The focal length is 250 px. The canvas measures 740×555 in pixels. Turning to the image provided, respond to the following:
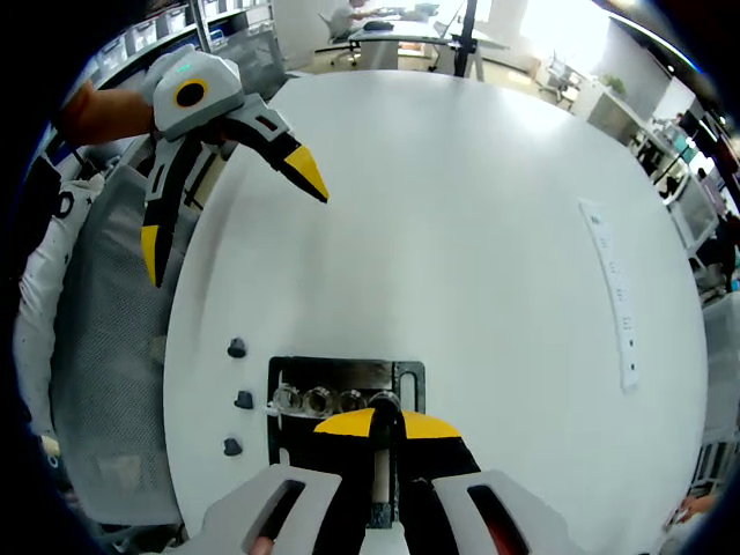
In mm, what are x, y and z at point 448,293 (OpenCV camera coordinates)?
(63, -1, 230)

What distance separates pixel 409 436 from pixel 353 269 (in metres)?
0.177

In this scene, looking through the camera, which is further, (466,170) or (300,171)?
(466,170)

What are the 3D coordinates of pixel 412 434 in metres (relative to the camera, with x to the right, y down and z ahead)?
(0.012, 0.054, 0.084)

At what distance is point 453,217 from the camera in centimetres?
26.0

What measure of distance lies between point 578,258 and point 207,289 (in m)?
0.462

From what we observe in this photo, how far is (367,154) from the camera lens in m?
0.296

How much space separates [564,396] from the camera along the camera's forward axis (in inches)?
7.56

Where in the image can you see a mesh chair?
(104, 383)

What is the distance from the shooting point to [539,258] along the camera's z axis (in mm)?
246

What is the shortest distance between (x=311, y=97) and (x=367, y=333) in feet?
1.587

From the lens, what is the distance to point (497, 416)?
189 mm

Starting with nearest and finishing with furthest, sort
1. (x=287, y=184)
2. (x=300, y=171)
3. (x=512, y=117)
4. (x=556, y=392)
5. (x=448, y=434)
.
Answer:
(x=448, y=434)
(x=300, y=171)
(x=556, y=392)
(x=287, y=184)
(x=512, y=117)

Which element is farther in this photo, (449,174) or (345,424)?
(449,174)

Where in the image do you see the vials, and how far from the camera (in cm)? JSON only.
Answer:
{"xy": [315, 400], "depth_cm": 15.1}

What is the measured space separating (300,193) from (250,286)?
0.417 feet

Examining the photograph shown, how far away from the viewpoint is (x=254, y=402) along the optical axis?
0.191m

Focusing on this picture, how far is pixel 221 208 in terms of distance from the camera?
0.267 metres

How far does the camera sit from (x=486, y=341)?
0.214m
